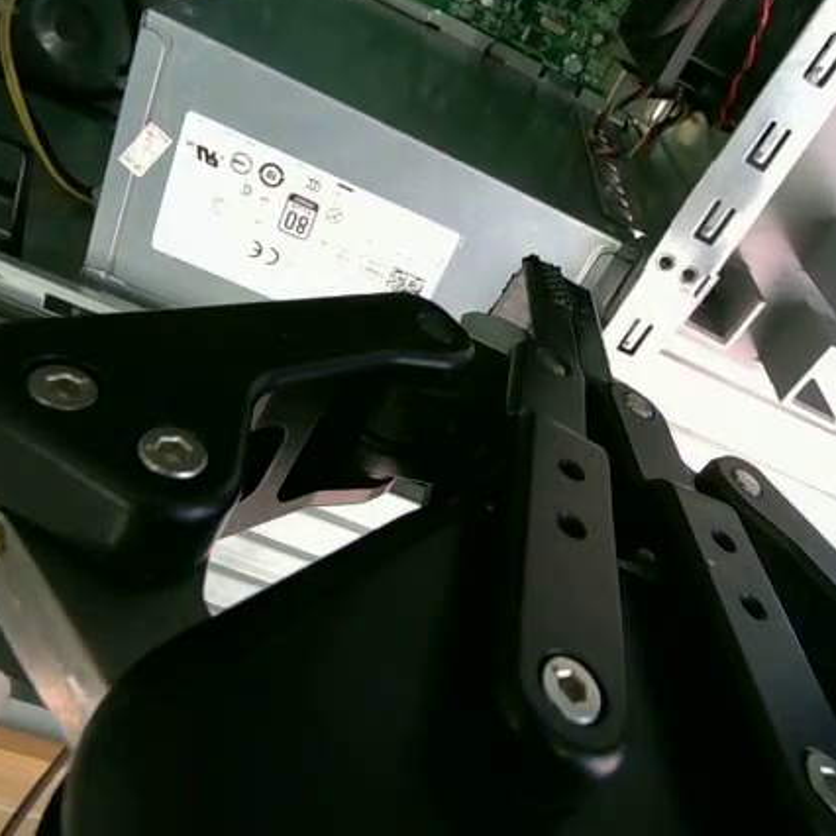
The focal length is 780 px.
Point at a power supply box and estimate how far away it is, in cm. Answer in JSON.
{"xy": [354, 189], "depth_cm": 20.7}
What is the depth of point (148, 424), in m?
0.077
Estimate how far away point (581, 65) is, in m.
0.321
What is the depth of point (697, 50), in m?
0.185
